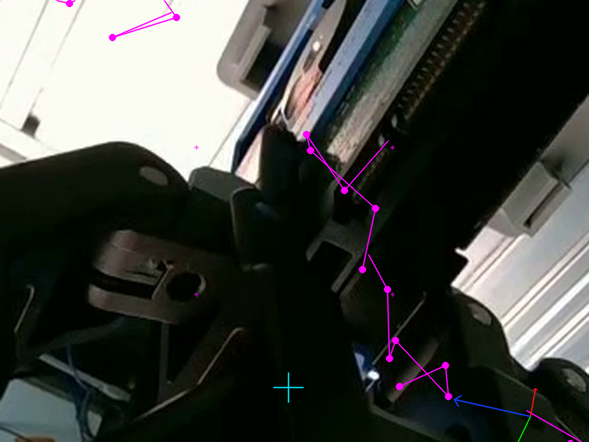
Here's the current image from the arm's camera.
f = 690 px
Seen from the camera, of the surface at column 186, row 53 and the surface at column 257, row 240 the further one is the surface at column 186, row 53.
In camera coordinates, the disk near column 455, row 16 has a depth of 11.4 cm.
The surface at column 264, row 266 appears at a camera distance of 10.3 cm.
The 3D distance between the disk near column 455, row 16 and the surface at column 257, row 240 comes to 4.8 cm.
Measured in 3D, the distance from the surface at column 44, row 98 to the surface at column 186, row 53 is 8.6 cm.
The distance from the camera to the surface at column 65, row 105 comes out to 39.2 cm.
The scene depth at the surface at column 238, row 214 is 11.8 cm.
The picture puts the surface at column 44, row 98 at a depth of 39.0 cm.
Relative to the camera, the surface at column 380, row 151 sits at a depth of 12.6 cm.
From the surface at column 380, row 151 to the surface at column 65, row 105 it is 30.8 cm.
